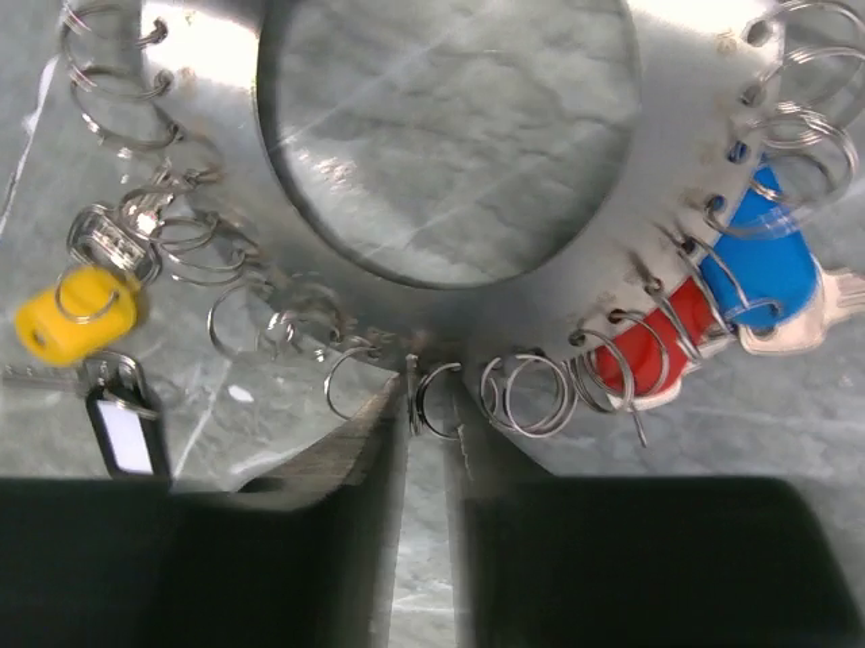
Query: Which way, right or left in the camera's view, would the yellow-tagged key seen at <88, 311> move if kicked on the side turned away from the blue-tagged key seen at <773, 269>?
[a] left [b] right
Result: b
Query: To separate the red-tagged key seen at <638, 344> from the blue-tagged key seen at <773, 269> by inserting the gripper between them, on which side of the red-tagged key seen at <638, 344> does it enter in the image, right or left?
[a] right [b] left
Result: a
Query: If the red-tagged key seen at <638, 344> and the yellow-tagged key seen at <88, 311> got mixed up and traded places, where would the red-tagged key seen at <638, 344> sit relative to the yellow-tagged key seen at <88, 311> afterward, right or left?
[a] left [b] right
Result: a
